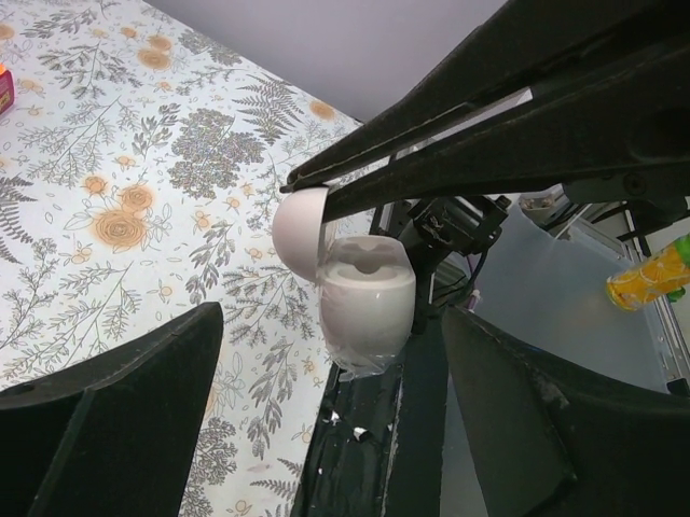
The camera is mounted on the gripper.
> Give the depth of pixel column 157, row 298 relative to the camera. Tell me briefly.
Maybe 37.0 cm.
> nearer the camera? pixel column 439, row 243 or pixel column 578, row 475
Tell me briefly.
pixel column 578, row 475
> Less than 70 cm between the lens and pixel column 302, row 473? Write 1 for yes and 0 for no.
1
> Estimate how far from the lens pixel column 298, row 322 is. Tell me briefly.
Depth: 41.8 cm.
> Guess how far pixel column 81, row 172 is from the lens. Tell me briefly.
I'd estimate 40.8 cm.
